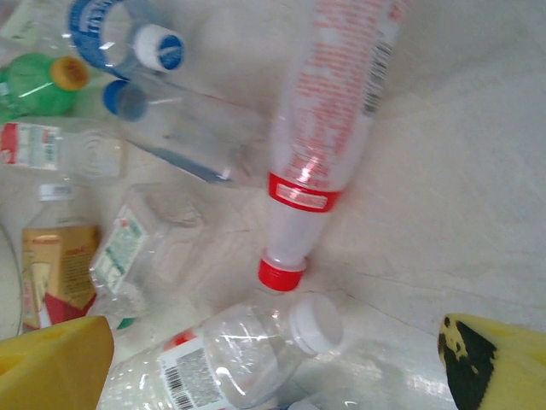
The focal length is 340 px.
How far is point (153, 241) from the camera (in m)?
0.232
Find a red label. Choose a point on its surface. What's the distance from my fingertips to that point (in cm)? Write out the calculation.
Where the fingertips would meet: pixel (274, 332), depth ≈ 9.3 cm
Red label: pixel (291, 194), depth ≈ 18.7 cm
Ahead = object depth - fingertip depth = 18.7 - 9.3 = 9.4 cm
Right of the fingertips ≈ 1.1 cm
Down from the fingertips ≈ -4.2 cm
Distance = sqrt(ahead^2 + right^2 + down^2) = sqrt(9.4^2 + 1.1^2 + (-4.2)^2) = 10.4 cm
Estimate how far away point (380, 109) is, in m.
0.203
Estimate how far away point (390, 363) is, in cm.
20.7
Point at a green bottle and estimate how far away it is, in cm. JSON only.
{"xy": [40, 84], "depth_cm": 32.4}
